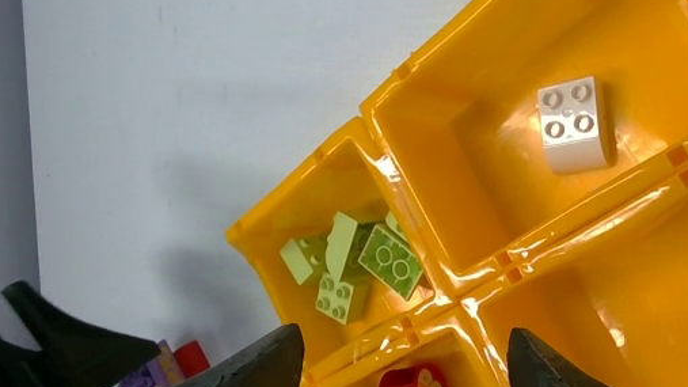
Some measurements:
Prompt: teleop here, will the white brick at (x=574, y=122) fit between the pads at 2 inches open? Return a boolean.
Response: true

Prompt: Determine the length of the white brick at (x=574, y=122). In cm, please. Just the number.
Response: 4.9

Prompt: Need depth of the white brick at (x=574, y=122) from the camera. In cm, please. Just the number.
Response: 28.5

